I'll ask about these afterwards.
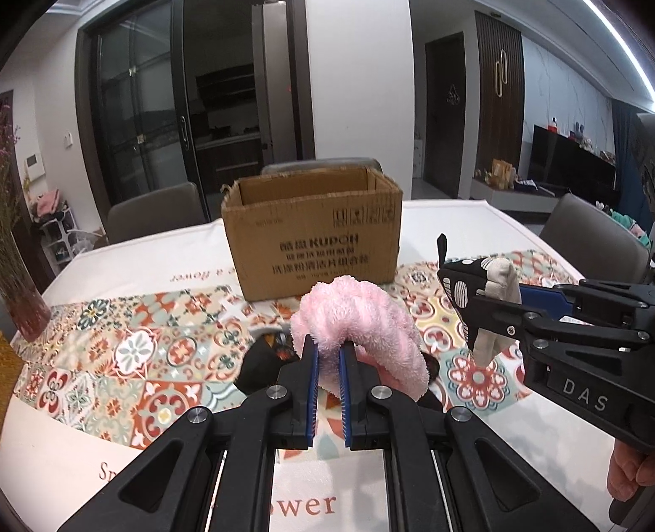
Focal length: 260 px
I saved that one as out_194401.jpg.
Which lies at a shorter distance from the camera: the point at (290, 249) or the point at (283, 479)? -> the point at (283, 479)
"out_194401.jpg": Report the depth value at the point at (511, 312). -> 0.106 metres
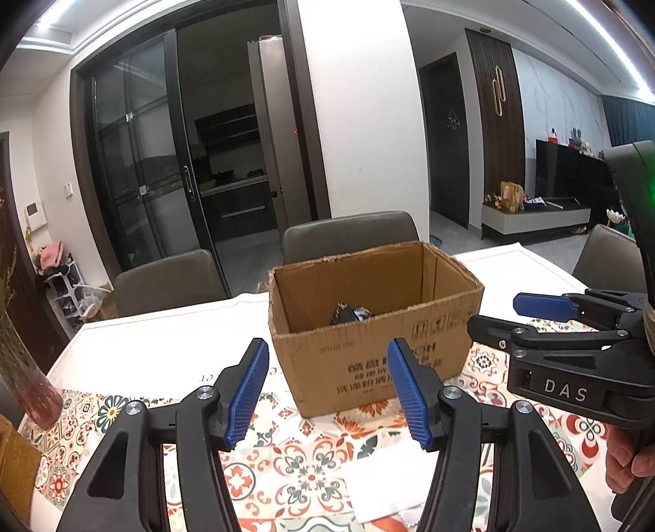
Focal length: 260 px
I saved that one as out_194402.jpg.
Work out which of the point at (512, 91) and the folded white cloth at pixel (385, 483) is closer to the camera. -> the folded white cloth at pixel (385, 483)
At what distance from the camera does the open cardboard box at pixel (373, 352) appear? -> 0.246 metres
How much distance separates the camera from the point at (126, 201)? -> 1.245 metres
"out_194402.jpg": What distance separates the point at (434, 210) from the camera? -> 3.389 metres
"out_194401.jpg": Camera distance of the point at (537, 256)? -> 0.435 metres
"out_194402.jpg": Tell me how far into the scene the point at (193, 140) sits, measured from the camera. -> 2.818 metres
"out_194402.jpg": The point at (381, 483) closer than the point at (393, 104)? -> yes
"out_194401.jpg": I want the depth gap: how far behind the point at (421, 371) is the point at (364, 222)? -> 0.202 metres
